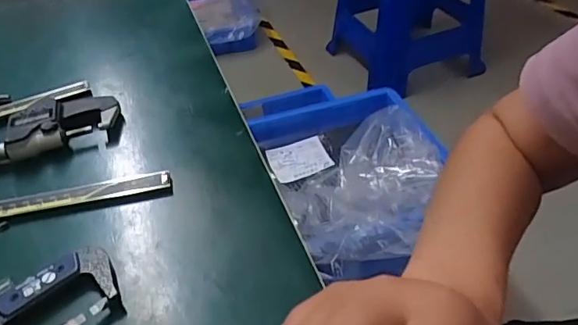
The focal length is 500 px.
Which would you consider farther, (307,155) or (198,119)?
(307,155)

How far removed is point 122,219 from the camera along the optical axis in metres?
0.349

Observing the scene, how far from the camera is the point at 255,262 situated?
1.044 feet

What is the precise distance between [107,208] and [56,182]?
0.068 m

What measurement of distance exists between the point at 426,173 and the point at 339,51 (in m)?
1.065

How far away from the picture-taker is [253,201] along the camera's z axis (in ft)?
1.157

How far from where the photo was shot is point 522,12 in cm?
179.0

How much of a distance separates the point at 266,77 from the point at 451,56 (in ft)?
2.040

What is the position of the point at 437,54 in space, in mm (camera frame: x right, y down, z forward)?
(422, -314, 1483)

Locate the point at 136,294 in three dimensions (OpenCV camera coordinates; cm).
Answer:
(-9.4, 8.1, 30.8)

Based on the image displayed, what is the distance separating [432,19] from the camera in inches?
66.55

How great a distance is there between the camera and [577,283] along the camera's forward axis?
20.49 inches

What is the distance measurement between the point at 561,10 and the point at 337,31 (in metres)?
0.768

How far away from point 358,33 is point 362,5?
9.1 centimetres

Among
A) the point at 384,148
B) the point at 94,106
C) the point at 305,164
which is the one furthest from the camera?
the point at 305,164

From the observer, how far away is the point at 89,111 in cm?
41.5

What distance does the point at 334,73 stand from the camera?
1658mm

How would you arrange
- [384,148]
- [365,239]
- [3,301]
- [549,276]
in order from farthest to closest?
[384,148] → [365,239] → [549,276] → [3,301]

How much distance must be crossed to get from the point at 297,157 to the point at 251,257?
22.77 inches

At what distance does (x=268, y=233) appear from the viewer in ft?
1.084

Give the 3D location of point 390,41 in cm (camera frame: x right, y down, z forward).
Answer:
(32.9, -39.9, 167.6)

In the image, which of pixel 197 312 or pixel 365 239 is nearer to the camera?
pixel 197 312

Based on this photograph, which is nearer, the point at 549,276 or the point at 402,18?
the point at 549,276
